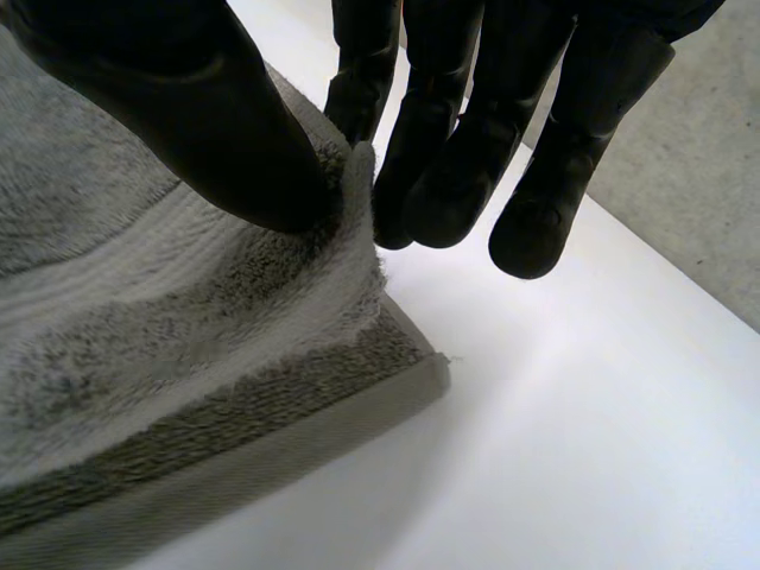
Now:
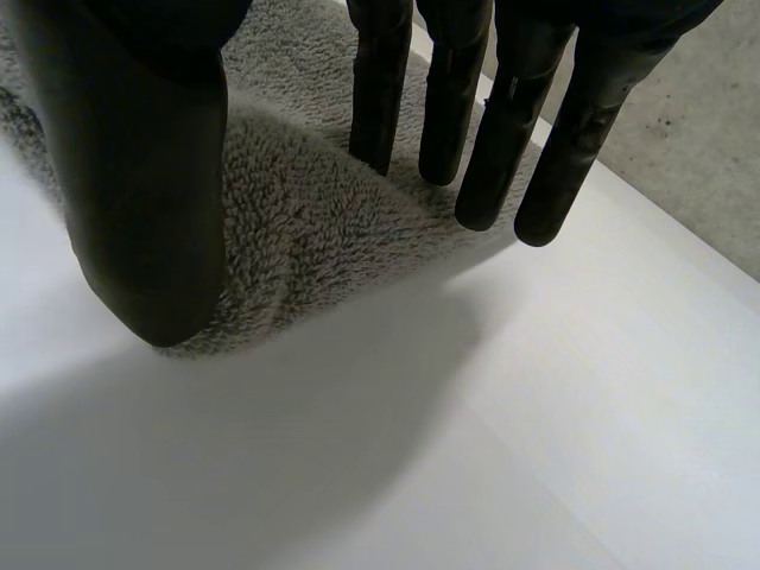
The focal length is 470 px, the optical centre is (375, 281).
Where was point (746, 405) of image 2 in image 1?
[615, 417]
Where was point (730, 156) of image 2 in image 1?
[661, 142]
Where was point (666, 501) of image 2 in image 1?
[465, 522]
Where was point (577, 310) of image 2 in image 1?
[430, 311]
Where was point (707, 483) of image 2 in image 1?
[526, 503]
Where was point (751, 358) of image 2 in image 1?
[644, 364]
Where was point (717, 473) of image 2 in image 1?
[545, 492]
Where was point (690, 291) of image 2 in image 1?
[594, 290]
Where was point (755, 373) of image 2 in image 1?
[643, 381]
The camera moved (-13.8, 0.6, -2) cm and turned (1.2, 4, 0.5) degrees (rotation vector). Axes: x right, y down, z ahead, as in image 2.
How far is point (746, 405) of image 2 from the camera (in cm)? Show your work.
Same point in image 1: (615, 417)
Lens distortion: small
Without the rotation = (615, 417) rotated by (-1.2, -4, -0.5) degrees = (577, 421)
Parallax in x = 577 - 746 = -169 px
Pixels from centre = 577 - 375 = 202 px
Depth = (focal length * move right - pixels from centre * move ahead) / parallax = (470 * (-13.8) - 202 * (-2)) / (-169) = (-6486 - (-404)) / (-169) = -6082 / (-169) = 36.0 cm
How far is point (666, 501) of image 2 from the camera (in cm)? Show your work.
Same point in image 1: (465, 522)
Lens distortion: small
Without the rotation = (465, 522) rotated by (-1.2, -4, -0.5) degrees = (434, 531)
Parallax in x = 434 - 666 = -232 px
Pixels from centre = 434 - 375 = 59 px
Depth = (focal length * move right - pixels from centre * move ahead) / parallax = (470 * (-13.8) - 59 * (-2)) / (-232) = (-6486 - (-118)) / (-232) = -6368 / (-232) = 27.4 cm
